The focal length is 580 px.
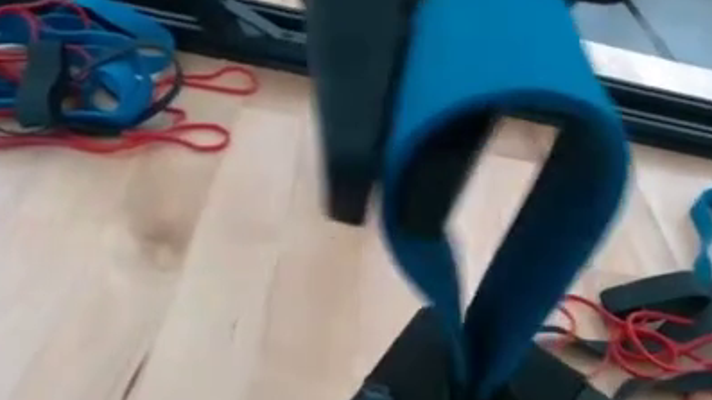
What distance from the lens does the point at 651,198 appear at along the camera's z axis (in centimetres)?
44.1

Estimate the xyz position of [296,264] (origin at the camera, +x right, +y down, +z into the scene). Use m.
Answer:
(-0.033, 0.037, 0.328)

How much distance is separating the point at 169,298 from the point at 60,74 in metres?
0.166

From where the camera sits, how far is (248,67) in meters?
0.472

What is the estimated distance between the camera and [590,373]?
303mm

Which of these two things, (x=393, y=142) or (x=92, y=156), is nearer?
(x=393, y=142)

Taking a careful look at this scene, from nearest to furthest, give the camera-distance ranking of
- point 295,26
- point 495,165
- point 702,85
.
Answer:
1. point 495,165
2. point 295,26
3. point 702,85

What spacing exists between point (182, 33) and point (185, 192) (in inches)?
6.59

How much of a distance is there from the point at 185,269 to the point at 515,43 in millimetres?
286

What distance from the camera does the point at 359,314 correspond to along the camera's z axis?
0.309 meters

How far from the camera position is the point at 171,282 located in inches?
11.97

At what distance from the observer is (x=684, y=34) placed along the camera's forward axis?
10.406ft

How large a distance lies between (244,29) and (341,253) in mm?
220

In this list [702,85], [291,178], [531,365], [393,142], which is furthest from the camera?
[702,85]

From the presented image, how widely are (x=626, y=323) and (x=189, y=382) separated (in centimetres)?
23.7

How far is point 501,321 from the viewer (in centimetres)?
7.4

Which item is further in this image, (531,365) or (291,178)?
(291,178)

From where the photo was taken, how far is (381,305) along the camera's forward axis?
0.316 meters

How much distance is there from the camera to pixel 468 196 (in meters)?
0.402

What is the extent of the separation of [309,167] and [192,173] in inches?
2.93

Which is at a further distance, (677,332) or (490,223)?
(490,223)

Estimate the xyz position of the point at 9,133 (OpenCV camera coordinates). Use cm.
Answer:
(-20.7, -3.9, 36.3)

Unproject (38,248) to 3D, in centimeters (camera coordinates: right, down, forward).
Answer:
(-16.3, 2.5, 30.7)
